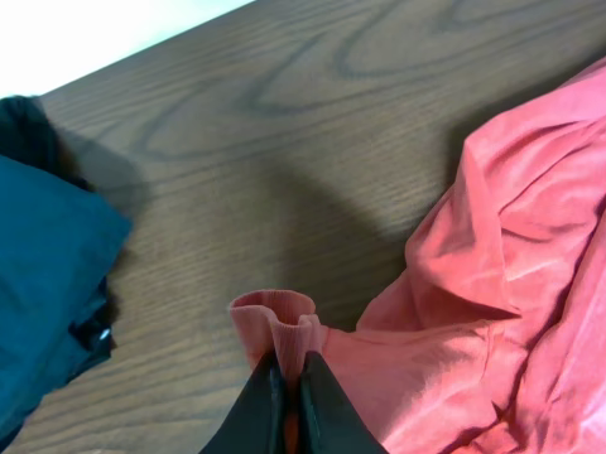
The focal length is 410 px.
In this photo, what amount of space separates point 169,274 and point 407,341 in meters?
0.21

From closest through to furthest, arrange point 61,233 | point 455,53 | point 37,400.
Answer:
point 61,233
point 37,400
point 455,53

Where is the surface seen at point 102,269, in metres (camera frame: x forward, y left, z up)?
(0.297, 0.147, -0.031)

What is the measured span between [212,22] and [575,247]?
0.38 meters

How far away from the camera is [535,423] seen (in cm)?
28.5

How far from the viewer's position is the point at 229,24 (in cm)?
40.3

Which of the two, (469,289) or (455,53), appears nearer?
(469,289)

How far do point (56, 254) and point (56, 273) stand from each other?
1.3 centimetres

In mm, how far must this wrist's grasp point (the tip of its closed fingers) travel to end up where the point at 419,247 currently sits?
237

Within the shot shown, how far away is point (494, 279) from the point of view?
0.30m

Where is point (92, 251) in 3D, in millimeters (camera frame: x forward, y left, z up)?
(288, 150, -18)

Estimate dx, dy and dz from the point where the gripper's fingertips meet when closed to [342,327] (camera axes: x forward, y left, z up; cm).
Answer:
(24.2, -3.6, -4.8)

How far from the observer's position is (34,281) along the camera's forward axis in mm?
273

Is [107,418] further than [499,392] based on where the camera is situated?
Yes

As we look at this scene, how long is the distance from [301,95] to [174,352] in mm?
256

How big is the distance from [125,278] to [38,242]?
0.09 metres

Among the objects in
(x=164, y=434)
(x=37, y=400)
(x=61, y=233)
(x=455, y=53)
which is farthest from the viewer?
(x=455, y=53)

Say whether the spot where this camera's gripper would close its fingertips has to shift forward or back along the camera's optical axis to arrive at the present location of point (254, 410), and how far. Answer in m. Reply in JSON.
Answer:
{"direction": "back", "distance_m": 0.030}

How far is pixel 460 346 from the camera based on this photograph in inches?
11.20

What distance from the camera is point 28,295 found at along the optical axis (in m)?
0.27

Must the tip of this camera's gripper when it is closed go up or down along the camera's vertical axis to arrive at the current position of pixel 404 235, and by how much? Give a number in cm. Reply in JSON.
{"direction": "up", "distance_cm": 2.7}

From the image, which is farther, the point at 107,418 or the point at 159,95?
the point at 159,95

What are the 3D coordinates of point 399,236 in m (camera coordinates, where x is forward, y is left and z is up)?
(0.348, -0.081, -0.008)

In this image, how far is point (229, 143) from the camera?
37.8cm

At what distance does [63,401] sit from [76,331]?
4.09 inches

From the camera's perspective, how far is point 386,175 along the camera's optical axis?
35.9 cm

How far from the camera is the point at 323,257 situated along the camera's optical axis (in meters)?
0.35
